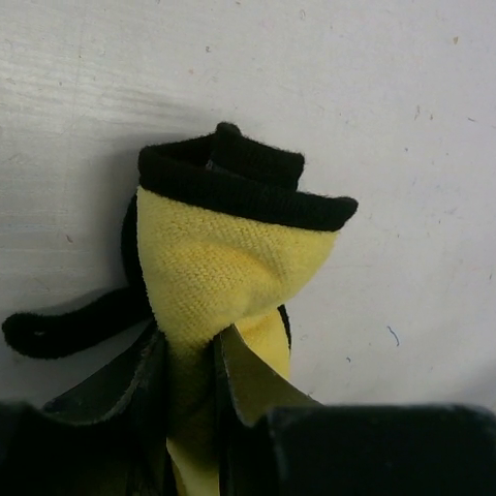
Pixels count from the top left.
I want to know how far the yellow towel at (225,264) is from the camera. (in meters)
0.109 m
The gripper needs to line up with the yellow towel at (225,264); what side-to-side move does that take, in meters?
0.011 m right
